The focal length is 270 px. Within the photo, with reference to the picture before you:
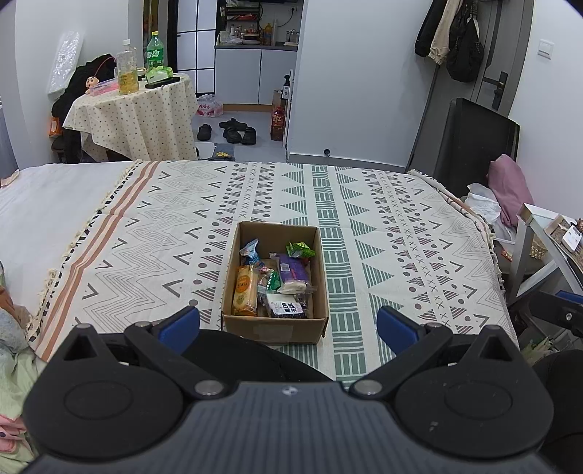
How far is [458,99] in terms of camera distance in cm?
74.3

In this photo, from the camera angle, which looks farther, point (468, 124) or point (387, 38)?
point (387, 38)

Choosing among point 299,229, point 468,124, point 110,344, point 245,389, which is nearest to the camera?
point 245,389

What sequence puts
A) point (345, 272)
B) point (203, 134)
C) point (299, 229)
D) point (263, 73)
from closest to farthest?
point (299, 229)
point (345, 272)
point (203, 134)
point (263, 73)

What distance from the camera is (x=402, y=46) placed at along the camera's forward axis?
1.288 m

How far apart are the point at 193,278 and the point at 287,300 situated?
0.675 ft

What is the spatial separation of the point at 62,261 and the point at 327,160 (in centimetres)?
173.1

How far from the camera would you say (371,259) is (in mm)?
601

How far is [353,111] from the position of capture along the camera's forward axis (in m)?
1.645

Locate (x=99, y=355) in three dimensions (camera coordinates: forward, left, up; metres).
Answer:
(0.062, 0.057, -0.034)

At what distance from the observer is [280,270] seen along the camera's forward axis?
47.6 centimetres

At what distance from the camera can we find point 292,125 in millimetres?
1753

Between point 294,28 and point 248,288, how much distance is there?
3.246 m

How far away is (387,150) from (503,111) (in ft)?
3.309

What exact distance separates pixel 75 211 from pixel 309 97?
4.945 ft

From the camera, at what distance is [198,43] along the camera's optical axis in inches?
98.43

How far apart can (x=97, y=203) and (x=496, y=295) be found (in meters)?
1.133

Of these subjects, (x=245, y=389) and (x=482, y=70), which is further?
(x=482, y=70)

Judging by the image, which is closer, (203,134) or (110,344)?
(110,344)

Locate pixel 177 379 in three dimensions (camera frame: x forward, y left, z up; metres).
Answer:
(0.061, 0.030, -0.036)

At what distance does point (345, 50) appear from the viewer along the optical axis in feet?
4.421

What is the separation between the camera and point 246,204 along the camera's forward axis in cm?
72.8

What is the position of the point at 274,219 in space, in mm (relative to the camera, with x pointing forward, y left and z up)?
(682, 36, 58)
